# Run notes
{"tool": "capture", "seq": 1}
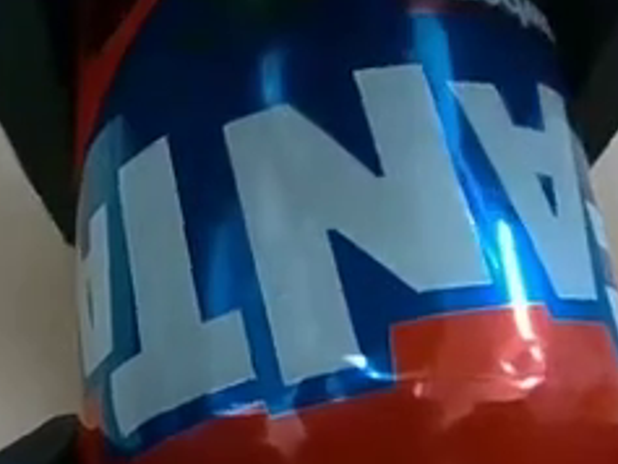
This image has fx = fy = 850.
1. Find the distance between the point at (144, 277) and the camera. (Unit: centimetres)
8.5 cm
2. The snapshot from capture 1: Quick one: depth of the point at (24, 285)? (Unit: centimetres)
13.8 cm
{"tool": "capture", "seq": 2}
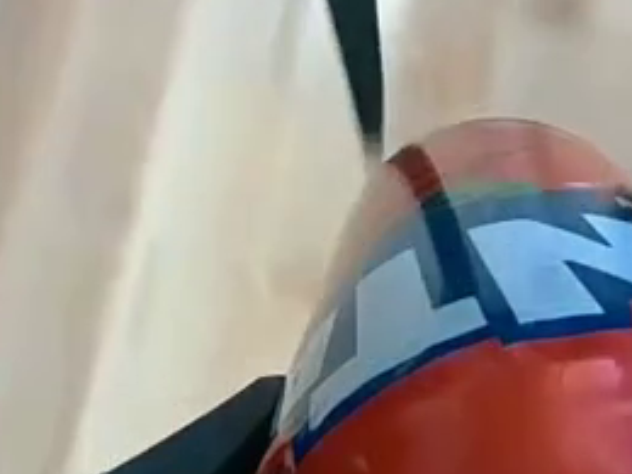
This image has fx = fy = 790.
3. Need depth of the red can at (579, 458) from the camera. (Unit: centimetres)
5.8 cm
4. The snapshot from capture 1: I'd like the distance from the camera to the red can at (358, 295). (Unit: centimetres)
7.7 cm
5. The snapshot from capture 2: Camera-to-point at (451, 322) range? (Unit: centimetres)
7.3 cm
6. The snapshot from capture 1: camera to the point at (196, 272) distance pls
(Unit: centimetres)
8.1 cm
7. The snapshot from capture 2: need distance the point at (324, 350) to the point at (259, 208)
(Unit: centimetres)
25.2 cm
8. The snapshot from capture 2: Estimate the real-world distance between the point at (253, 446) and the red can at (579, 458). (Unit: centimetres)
4.1 cm
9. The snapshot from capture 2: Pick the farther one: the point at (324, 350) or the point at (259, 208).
the point at (259, 208)
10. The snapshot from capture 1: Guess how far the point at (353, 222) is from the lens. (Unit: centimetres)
7.9 cm
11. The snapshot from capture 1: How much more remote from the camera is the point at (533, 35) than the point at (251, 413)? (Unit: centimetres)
2.4 cm
